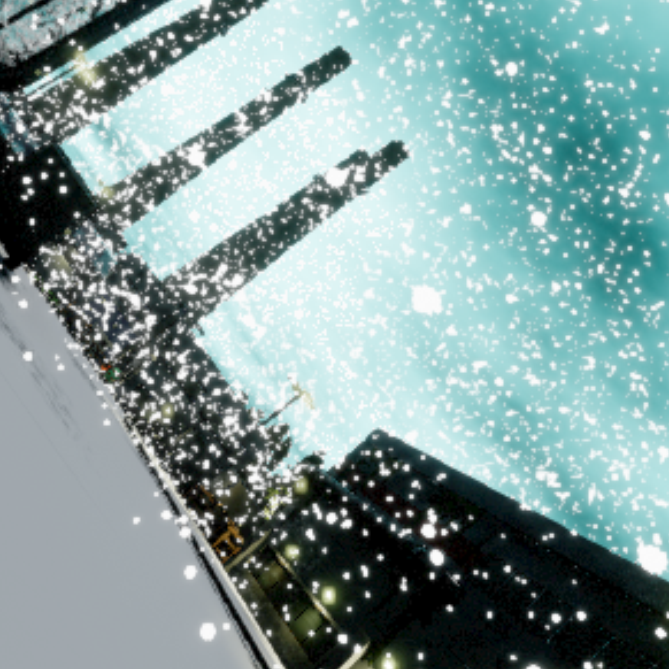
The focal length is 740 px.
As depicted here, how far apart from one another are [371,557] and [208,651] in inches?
859

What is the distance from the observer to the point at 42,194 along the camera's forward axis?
22450mm

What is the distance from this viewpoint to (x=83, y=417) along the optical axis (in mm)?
19692

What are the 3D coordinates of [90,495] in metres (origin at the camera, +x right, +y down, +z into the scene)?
(-3.82, 2.43, 11.44)

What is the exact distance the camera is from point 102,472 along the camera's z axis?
15.2 meters

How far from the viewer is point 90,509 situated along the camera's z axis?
1052cm

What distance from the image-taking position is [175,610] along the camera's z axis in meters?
12.5

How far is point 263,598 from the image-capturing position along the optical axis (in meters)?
35.8

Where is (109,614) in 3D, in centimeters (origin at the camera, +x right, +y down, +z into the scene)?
(-223, 265, 738)

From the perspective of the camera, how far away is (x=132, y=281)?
7434 centimetres

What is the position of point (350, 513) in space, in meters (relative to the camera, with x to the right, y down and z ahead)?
(0.38, 7.77, 35.74)

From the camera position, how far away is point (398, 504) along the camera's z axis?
36455mm

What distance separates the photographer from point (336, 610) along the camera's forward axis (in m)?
32.7

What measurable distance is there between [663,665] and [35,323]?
22.0m
